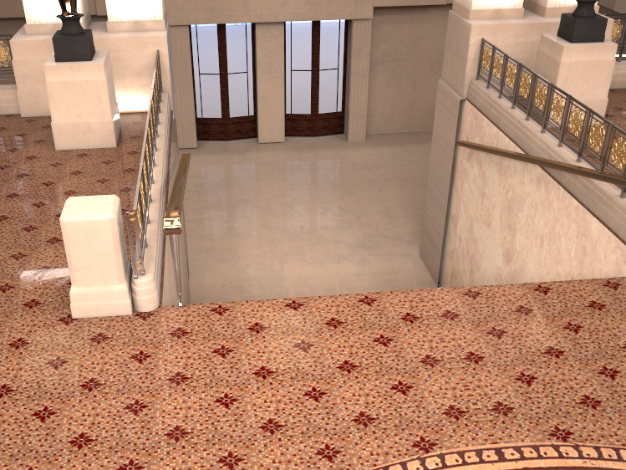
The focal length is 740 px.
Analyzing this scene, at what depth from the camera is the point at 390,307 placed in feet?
18.4

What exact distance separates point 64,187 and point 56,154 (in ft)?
3.40

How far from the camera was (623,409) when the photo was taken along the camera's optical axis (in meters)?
4.57

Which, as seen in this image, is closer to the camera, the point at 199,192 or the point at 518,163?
the point at 518,163

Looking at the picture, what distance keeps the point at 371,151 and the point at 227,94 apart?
354 centimetres

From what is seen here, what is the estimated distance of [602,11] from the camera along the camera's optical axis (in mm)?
17163

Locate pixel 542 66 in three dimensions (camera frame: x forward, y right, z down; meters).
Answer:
(9.50, 2.82, -2.06)

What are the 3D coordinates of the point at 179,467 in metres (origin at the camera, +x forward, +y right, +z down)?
(4.03, -0.76, 1.31)

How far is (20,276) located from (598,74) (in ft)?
22.9

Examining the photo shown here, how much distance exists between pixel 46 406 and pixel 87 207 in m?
1.46

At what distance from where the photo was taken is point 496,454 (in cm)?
420

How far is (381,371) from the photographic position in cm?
487

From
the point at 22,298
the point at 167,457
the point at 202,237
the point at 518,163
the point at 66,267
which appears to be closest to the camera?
the point at 167,457

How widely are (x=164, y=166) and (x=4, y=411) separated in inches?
144

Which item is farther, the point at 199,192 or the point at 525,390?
the point at 199,192

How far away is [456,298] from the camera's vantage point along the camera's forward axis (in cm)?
573

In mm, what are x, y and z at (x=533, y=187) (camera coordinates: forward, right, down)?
(8359, 2428, -508)

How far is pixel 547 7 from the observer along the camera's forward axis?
1036cm

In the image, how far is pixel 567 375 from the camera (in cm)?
487

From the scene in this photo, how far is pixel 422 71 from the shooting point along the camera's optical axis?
1783cm

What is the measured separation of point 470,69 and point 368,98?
7.73 metres

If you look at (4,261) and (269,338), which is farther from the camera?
(4,261)

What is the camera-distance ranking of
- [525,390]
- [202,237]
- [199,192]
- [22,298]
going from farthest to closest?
1. [199,192]
2. [202,237]
3. [22,298]
4. [525,390]
